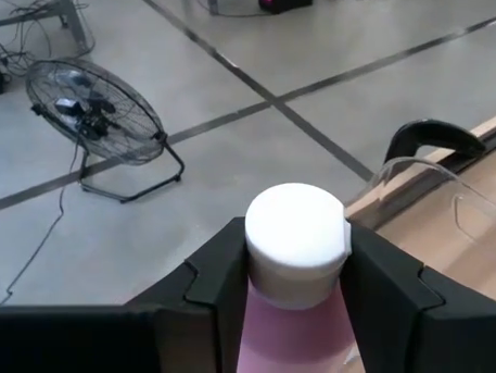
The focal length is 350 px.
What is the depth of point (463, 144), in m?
0.40
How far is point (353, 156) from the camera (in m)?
1.74
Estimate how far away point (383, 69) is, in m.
2.42
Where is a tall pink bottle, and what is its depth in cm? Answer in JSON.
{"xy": [296, 333], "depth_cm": 9.3}
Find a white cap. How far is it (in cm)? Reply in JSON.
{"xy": [296, 225], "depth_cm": 8.5}
